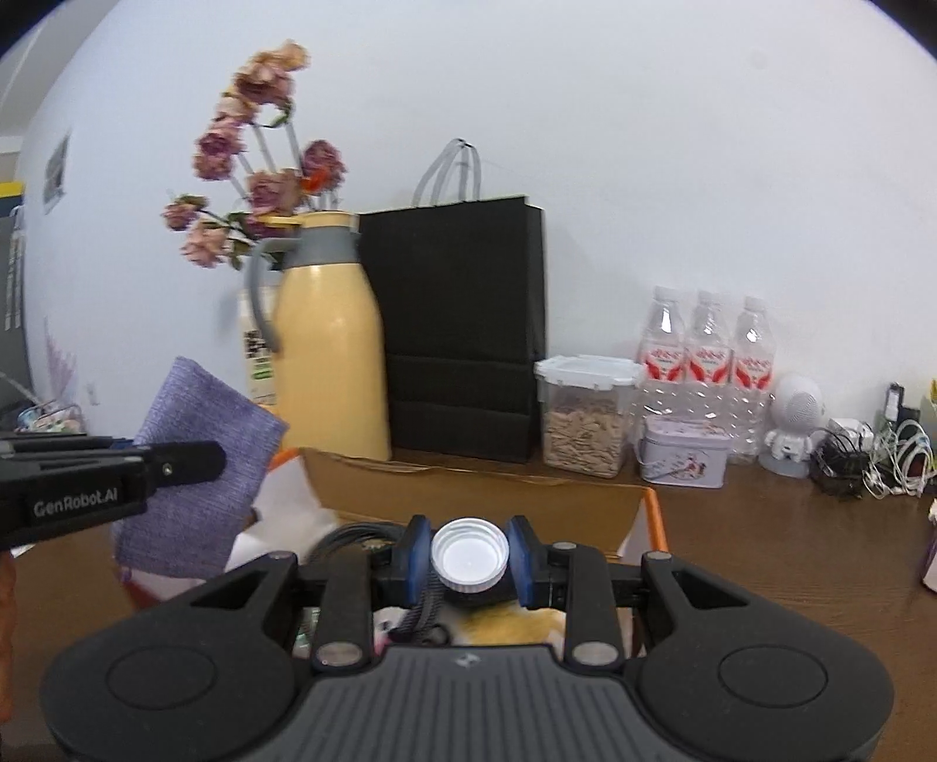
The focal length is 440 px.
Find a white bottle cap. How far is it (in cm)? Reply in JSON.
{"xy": [469, 554], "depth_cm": 13.8}
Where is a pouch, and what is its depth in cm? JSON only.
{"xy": [203, 520], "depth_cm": 18.8}
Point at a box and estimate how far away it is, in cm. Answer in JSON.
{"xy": [469, 486], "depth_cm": 36.4}
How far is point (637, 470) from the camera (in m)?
0.511
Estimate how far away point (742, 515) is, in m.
0.394
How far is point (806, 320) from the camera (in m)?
0.466
